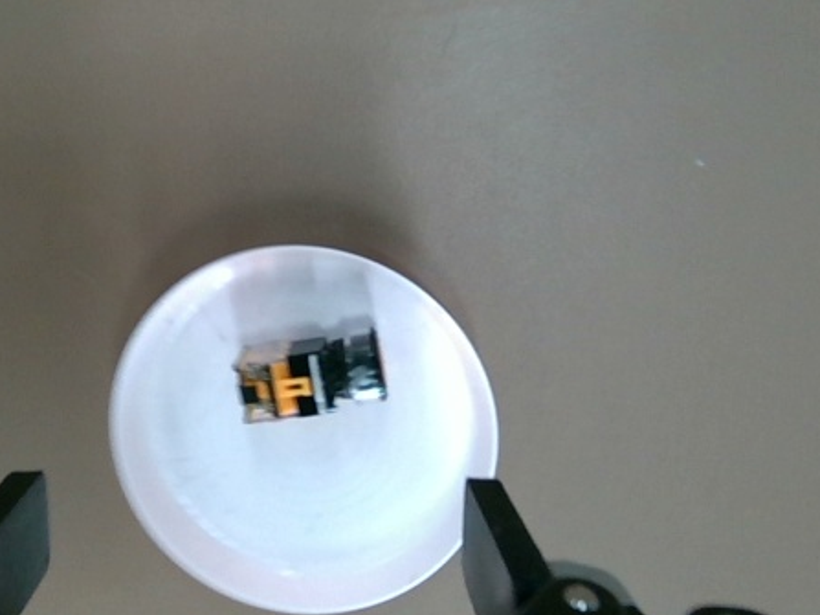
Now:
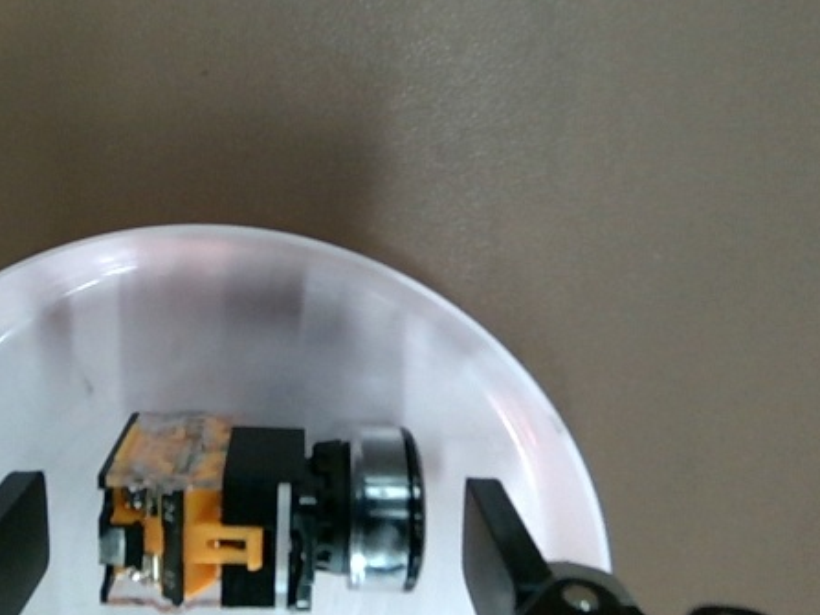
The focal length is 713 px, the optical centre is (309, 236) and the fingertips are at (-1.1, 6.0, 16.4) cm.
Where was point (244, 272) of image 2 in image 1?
[285, 269]
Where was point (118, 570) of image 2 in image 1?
[249, 406]
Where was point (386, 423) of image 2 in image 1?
[362, 326]
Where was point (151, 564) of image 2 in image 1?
[263, 402]
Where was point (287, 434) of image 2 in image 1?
[316, 339]
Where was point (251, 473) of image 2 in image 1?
[299, 353]
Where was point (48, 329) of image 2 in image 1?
[197, 314]
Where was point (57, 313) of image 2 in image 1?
[200, 305]
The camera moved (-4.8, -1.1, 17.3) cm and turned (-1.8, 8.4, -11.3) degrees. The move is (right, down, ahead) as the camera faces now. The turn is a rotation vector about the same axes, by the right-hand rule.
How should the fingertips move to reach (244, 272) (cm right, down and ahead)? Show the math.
In image 1: (285, 269)
Lens distortion: small
With the camera's turn undone = (285, 269) rotated by (1.8, -8.4, 11.3) degrees = (176, 231)
Shift in x = 176 − 244 = -68 px
Pixels from centre = 176 − 309 = -133 px
Depth = (focal length × move right − pixels from centre × move ahead) / shift = (713 × (-4.8) − (-133) × 17.3) / (-68) = (-3422.4 − (-2300.9)) / (-68) = -1121.5 / (-68) = 16.5 cm
Right of the camera = (x − centre x) × depth / focal length = (244 − 309) × 16.5 / 713 = -1.5 cm
Down from the camera = (y − centre y) × depth / focal length = (272 − 236) × 16.5 / 713 = 0.8 cm
From the fingertips = (right, down, depth) − fingertips = (-1.5, 0.8, 16.5) − (-1.1, 6.0, 16.4) = (-0.4, -5.2, 0.1) cm
If I closed now, would that point be between the fingertips? no
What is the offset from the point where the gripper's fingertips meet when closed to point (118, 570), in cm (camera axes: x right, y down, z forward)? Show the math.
In image 1: (249, 406)
Lens distortion: small
With the camera's turn undone = (249, 406) rotated by (1.8, -8.4, 11.3) degrees = (112, 361)
Shift in y = 361 − 570 = -209 px
Pixels from centre = 361 − 236 = 125 px
Depth = (focal length × move down − pixels from centre × move ahead) / shift = (713 × (-1.1) − 125 × 17.3) / (-209) = (-784.3 − 2162.5) / (-209) = -2946.8 / (-209) = 14.1 cm
Right of the camera = (x − centre x) × depth / focal length = (118 − 309) × 14.1 / 713 = -3.8 cm
Down from the camera = (y − centre y) × depth / focal length = (570 − 236) × 14.1 / 713 = 6.6 cm
From the fingertips = (right, down, depth) − fingertips = (-3.8, 6.6, 14.1) − (-1.1, 6.0, 16.4) = (-2.7, 0.6, -2.3) cm
If I closed now, would that point be between the fingertips? maybe
